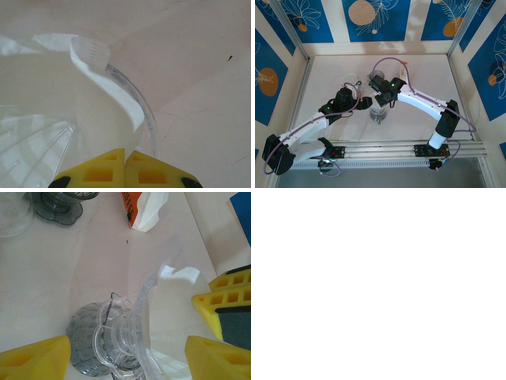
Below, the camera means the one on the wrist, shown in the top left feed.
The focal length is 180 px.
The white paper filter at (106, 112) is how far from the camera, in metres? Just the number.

0.249

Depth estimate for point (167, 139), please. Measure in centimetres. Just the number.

27.4

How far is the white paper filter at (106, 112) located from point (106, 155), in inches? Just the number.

6.6

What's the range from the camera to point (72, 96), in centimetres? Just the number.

24.8

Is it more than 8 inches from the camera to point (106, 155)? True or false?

false

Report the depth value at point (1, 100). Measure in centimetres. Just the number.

23.8

